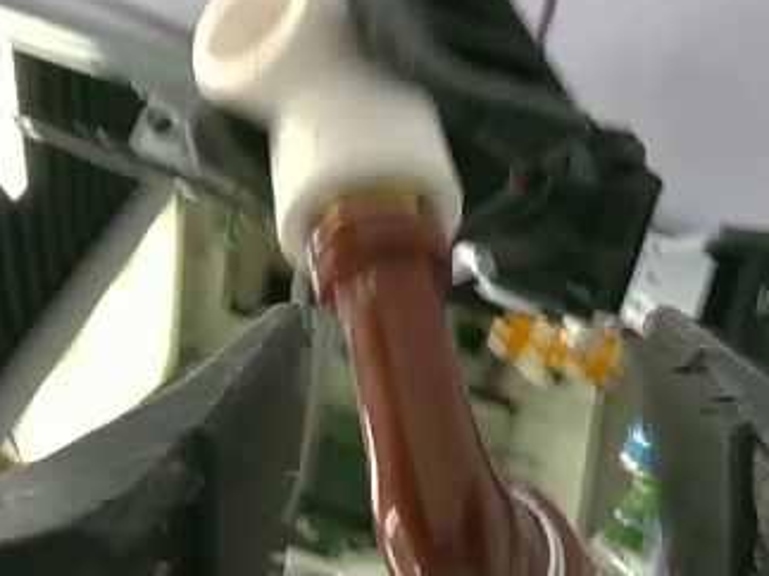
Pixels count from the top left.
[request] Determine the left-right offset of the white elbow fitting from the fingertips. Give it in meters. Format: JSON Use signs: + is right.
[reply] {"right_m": -0.038}
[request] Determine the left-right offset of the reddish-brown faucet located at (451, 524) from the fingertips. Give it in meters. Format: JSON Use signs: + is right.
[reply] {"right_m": -0.004}
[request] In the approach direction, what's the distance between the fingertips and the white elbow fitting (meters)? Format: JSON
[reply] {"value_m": 0.060}
